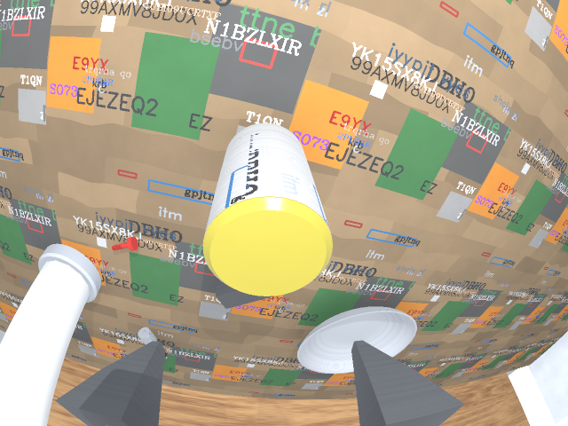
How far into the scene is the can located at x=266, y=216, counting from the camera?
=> about 12.8 cm
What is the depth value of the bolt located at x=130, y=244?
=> about 26.9 cm
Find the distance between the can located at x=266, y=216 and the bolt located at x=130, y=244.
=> about 20.8 cm
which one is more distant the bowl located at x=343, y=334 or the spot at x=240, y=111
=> the bowl located at x=343, y=334
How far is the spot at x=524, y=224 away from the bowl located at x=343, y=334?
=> about 31.2 cm
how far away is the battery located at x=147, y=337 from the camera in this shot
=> about 35.9 cm
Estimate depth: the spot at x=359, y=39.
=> about 19.1 cm
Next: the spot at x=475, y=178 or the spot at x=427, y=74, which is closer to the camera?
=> the spot at x=427, y=74
